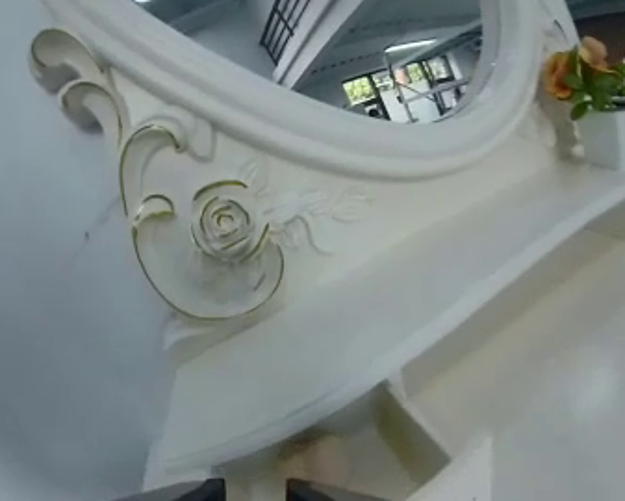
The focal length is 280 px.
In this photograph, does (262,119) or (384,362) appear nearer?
(384,362)

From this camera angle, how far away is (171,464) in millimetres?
132

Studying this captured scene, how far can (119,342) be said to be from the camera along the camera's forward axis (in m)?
0.248

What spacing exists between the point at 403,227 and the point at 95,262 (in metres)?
0.311

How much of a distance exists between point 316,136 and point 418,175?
10.9 cm

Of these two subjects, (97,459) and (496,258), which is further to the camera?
(97,459)

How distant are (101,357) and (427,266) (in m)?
0.348

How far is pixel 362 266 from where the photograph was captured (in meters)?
0.282

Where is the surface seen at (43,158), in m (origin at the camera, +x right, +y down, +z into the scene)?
(-0.245, -0.109, 0.203)

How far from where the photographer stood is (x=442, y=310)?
185 mm

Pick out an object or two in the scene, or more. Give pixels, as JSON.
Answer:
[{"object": "small flower vase", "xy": [592, 89]}]

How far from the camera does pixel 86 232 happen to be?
0.744ft

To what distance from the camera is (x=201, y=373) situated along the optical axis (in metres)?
0.219

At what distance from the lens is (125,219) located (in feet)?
0.785

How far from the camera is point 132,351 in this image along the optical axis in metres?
0.254

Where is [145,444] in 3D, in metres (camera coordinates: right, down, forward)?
(-0.220, 0.249, 0.268)
